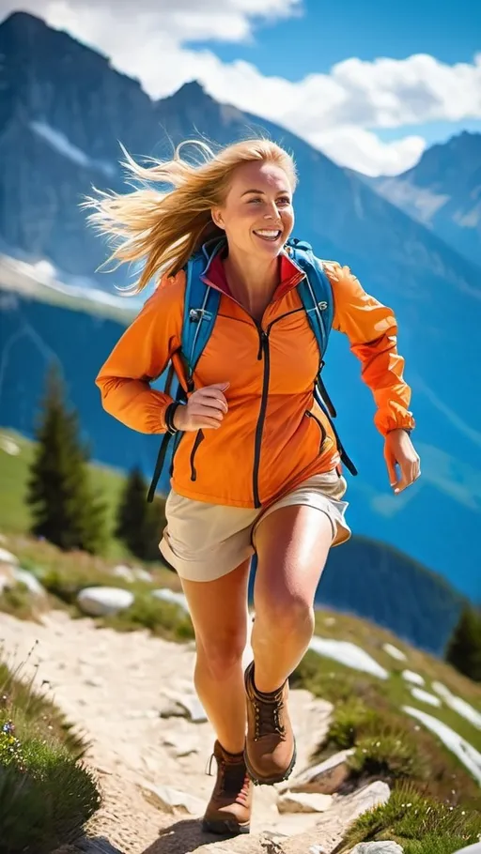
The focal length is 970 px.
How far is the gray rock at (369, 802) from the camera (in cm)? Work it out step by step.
Endpoints: (348, 818), (390, 795)
Actual span ≈ 25.1 cm
Span in the image = √((390 − 348)² + (818 − 795)²) = 48 px
Depth = focal length × actual span ÷ span in the image = 970 × 25.1 ÷ 48 = 507.2 cm
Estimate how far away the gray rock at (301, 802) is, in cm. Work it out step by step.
Endpoints: (276, 802), (332, 802)
Actual span ≈ 33.3 cm
Span in the image = 332 − 276 = 56 px
Depth = focal length × actual span ÷ span in the image = 970 × 33.3 ÷ 56 = 576.8 cm
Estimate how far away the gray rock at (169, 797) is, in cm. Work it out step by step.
Endpoints: (140, 788), (204, 811)
Actual span ≈ 38.6 cm
Span in the image = √((204 − 140)² + (811 − 788)²) = 68 px
Depth = focal length × actual span ÷ span in the image = 970 × 38.6 ÷ 68 = 550.6 cm
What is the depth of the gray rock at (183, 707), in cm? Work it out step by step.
Endpoints: (159, 710), (207, 718)
Actual span ≈ 39.4 cm
Span in the image = √((207 − 159)² + (718 − 710)²) = 49 px
Depth = focal length × actual span ÷ span in the image = 970 × 39.4 ÷ 49 = 780.0 cm
